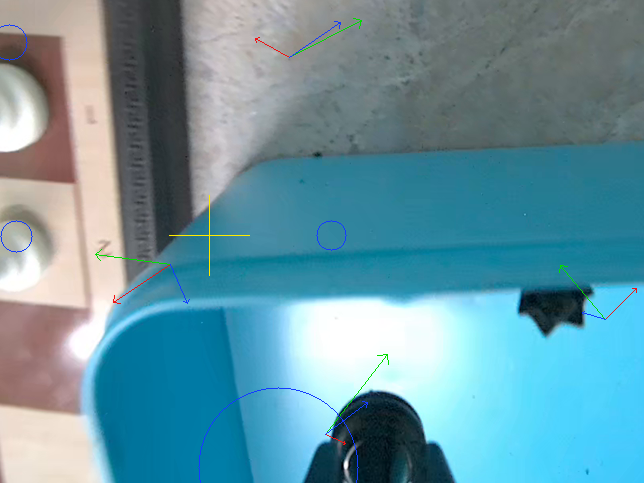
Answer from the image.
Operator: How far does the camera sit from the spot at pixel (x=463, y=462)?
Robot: 157 millimeters
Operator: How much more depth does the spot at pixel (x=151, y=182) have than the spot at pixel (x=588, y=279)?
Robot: 58 millimeters
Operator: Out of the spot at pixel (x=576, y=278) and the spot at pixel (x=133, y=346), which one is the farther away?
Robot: the spot at pixel (x=133, y=346)
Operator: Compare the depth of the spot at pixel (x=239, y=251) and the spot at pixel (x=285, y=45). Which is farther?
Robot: the spot at pixel (x=285, y=45)
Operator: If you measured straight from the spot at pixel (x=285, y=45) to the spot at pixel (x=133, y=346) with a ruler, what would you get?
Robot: 68 millimeters
